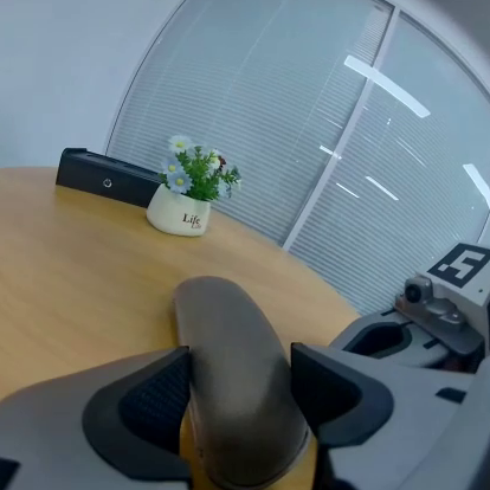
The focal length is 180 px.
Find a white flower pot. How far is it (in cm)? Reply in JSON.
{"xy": [174, 213], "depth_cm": 31.0}
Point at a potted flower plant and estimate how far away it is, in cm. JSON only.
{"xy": [198, 175], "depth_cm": 28.9}
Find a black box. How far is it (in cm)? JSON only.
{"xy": [84, 171], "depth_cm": 28.7}
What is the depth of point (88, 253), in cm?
17.8
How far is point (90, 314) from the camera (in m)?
0.123
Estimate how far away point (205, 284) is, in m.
0.125
